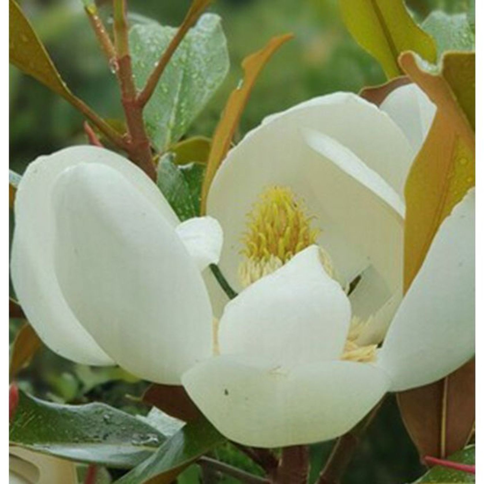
* **the green leaf seen at [83, 432] observed depth:** 81.1 cm
